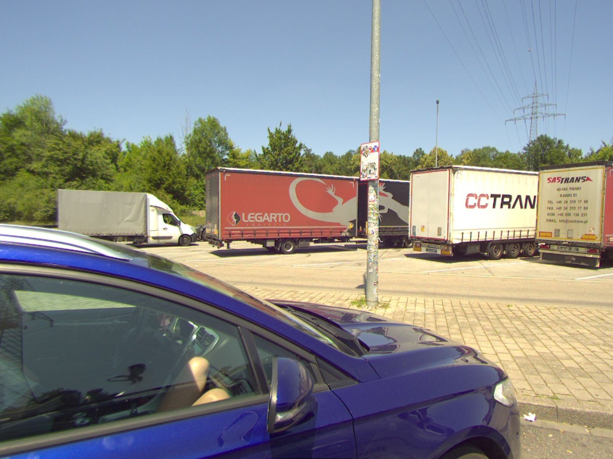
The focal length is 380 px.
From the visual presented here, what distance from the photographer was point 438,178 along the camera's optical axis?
16.0 m

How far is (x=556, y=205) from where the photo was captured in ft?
49.7

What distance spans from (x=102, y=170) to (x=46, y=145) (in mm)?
5978

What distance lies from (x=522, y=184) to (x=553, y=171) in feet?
8.69

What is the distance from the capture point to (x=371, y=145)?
641 cm

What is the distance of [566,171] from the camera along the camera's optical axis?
1476 centimetres

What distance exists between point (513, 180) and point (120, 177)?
36475mm

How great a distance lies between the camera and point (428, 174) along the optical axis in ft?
54.1

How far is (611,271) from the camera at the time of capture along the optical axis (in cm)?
1301

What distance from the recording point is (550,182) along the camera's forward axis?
1534cm

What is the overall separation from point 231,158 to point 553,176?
33231mm

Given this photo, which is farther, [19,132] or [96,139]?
[96,139]

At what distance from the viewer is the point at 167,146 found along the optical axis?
38.3 metres

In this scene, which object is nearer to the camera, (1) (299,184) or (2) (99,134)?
(1) (299,184)

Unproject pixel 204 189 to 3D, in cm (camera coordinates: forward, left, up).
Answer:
(1942, 515, 197)

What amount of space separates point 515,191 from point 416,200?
4.96m

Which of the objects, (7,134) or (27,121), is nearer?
(27,121)

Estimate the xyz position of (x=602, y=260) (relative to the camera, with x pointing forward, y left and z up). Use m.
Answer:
(16.04, -13.06, -1.30)

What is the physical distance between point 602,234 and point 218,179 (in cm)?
1597

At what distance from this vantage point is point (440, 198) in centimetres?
1593

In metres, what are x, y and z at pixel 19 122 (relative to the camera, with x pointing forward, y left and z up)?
(45.31, 33.15, 11.92)

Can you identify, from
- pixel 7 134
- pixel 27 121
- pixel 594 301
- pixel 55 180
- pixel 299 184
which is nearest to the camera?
pixel 594 301

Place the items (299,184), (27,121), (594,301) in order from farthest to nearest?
1. (27,121)
2. (299,184)
3. (594,301)
